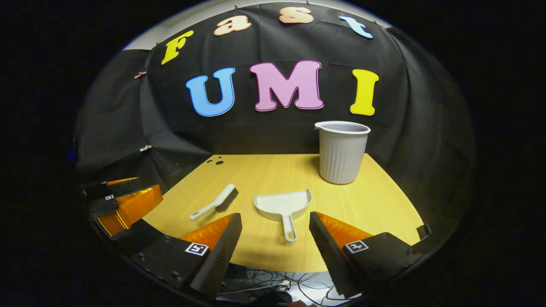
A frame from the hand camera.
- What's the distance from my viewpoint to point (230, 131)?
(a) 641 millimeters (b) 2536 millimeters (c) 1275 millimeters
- a
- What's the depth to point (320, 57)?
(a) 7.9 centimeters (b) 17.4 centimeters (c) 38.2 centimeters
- c
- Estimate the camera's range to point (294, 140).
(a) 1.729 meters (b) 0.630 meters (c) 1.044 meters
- b
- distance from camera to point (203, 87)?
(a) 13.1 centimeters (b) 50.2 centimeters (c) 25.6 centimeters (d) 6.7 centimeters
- b
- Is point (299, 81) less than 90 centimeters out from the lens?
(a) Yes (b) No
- a
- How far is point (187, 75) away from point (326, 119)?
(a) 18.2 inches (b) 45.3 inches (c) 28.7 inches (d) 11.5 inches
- c
